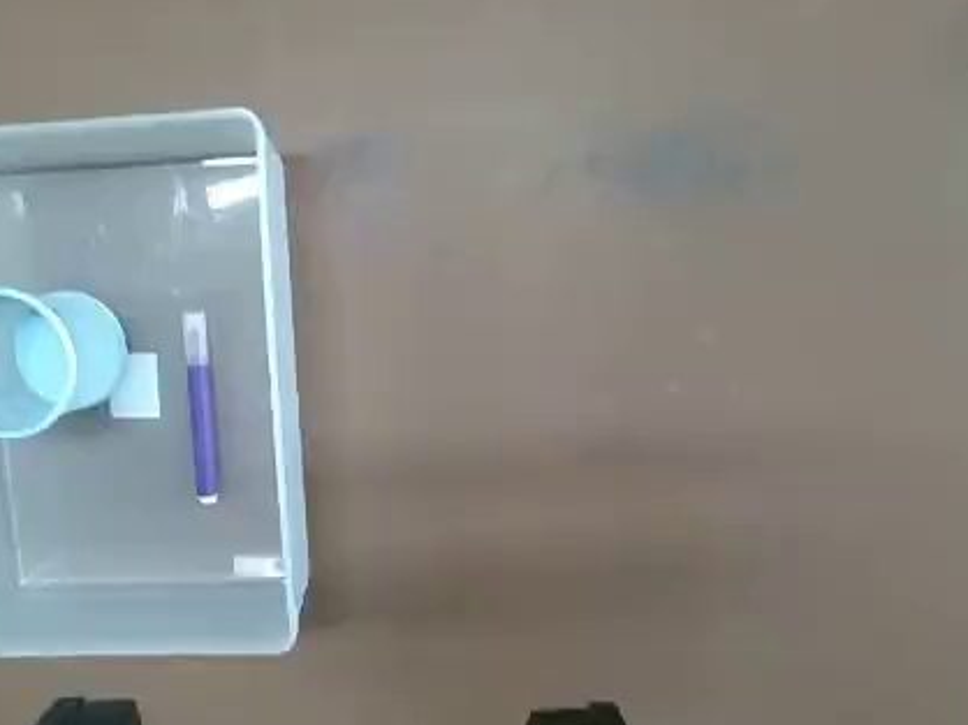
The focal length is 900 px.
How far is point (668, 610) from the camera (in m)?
0.631
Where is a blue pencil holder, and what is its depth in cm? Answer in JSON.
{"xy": [3, 362], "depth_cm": 58.3}
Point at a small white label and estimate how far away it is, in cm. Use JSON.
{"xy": [135, 387], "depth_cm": 62.8}
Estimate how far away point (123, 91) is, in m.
0.593
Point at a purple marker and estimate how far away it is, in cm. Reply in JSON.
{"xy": [204, 406], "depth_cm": 62.1}
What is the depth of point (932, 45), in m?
0.555
